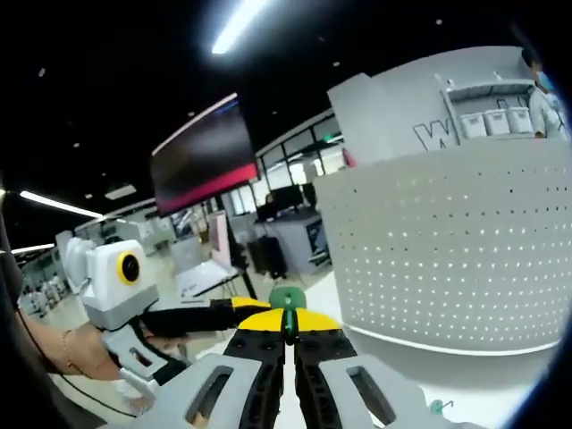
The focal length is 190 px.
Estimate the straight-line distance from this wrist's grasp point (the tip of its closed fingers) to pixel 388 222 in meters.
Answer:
0.211

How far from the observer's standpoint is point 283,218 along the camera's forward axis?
9.526 ft

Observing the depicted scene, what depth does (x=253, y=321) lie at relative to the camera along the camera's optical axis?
3.37 inches

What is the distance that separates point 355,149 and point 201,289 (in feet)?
8.866

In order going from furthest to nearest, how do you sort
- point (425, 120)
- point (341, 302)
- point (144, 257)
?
point (425, 120), point (341, 302), point (144, 257)

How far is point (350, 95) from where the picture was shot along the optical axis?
2314 mm

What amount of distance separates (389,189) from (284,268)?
2580 mm

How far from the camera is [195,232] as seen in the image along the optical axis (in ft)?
14.066

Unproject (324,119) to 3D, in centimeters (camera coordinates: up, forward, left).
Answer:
(217.4, 358.1, -75.6)

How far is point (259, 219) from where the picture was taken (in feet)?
9.950

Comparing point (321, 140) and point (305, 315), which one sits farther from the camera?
point (321, 140)

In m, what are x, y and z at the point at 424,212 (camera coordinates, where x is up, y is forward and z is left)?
(0.013, 0.221, -0.192)

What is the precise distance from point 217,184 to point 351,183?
50.0 centimetres

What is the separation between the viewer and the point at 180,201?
717 mm

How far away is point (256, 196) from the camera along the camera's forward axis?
5.863 meters

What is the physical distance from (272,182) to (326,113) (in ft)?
8.507

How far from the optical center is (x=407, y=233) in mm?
251

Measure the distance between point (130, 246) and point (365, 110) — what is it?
2973 mm

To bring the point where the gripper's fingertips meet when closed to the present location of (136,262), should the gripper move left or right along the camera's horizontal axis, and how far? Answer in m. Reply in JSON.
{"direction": "left", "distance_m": 0.140}

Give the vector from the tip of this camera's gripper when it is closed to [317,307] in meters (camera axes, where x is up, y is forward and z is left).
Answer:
(-0.212, 0.416, -0.077)

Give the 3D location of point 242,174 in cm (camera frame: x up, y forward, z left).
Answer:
(15.4, 60.3, 15.5)

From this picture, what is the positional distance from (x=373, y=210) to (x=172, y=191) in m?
0.796

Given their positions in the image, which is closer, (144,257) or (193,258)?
(144,257)

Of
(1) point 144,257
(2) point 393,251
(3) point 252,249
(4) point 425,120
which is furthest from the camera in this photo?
(3) point 252,249

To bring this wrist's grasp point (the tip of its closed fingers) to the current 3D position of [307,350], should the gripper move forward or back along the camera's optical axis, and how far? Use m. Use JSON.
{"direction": "back", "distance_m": 0.065}

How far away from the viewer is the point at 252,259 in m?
2.862

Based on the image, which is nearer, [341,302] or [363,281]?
[363,281]
